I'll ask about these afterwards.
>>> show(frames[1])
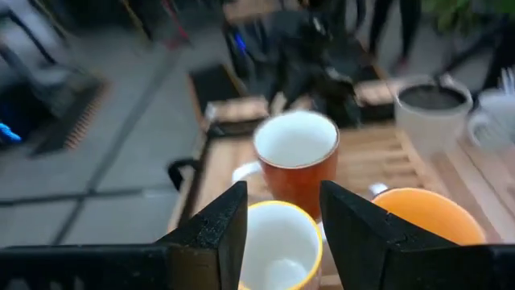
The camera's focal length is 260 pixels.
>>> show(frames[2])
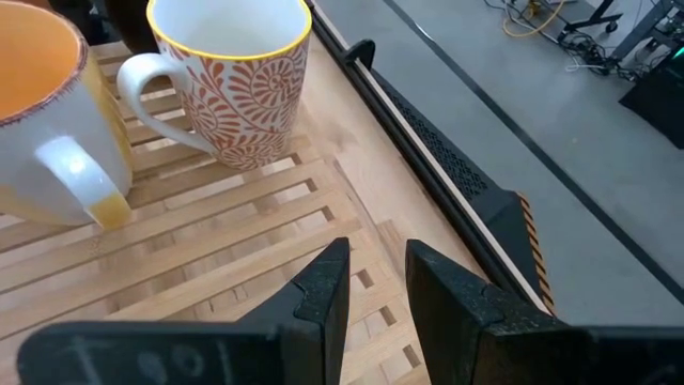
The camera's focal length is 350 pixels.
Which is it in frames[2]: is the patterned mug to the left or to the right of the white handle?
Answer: Right
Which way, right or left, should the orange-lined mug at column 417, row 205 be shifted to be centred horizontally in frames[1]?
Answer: Left
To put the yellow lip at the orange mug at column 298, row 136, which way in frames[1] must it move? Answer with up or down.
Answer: Up
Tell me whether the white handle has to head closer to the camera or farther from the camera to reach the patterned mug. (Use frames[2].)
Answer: Farther
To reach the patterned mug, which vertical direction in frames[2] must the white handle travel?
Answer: Up
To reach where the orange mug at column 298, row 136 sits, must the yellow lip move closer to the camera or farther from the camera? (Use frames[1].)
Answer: Farther
